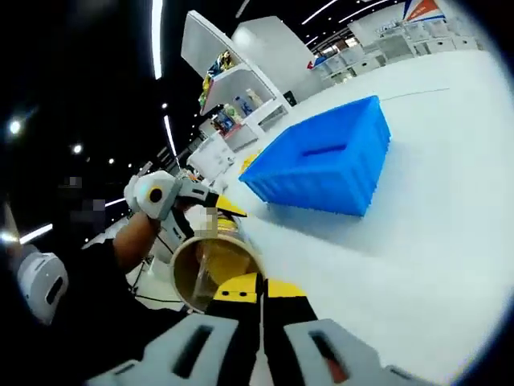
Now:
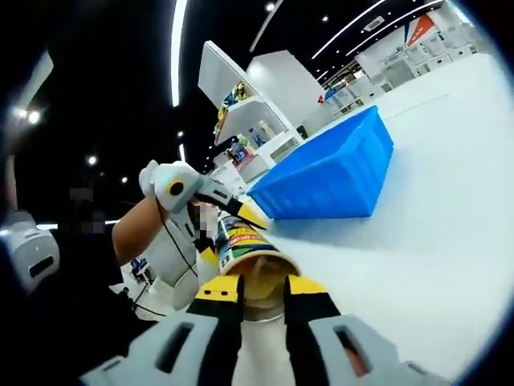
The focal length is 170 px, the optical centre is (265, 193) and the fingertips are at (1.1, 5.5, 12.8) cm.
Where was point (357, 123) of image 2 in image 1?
[355, 116]
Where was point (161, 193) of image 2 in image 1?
[143, 202]
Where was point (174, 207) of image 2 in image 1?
[160, 214]
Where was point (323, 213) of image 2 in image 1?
[316, 205]
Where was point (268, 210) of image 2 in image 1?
[260, 193]
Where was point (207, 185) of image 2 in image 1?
[186, 186]
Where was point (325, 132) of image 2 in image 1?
[318, 115]
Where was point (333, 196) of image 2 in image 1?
[328, 193]
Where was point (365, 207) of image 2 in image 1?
[359, 209]
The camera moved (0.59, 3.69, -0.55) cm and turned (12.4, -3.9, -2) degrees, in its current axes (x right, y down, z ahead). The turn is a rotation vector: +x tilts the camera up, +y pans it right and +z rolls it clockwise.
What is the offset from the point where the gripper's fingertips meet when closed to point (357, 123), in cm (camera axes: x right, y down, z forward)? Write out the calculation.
Same point in image 1: (355, 116)
Lens distortion: too large to triangulate
Depth by eye ≈ 23.3 cm
Right of the camera ≈ 15.2 cm
Down from the camera ≈ -11.6 cm
From the fingertips = (right, down, depth) − fingertips = (15.2, -11.6, 23.3) − (1.1, 5.5, 12.8) = (14.1, -17.1, 10.5) cm
Between the fingers? no
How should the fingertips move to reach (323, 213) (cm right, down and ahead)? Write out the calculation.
Same point in image 1: (316, 205)
Lens distortion: small
Without the rotation = (316, 205) rotated by (-12.4, 3.9, 2) degrees = (330, 246)
Parallax in y = 246 − 213 = 33 px
Pixels from centre = 246 − 193 = 53 px
Depth = (focal length × move down − pixels from centre × move ahead) / parallax = (170 × 3.69 − 53 × (-0.55)) / 33 = (627.3 − (-29.15)) / 33 = 656.45 / 33 = 19.9 cm
Right of the camera ≈ 7.1 cm
Down from the camera ≈ 2.4 cm
From the fingertips = (right, down, depth) − fingertips = (7.1, 2.4, 19.9) − (1.1, 5.5, 12.8) = (6.0, -3.1, 7.1) cm
Between the fingers? no
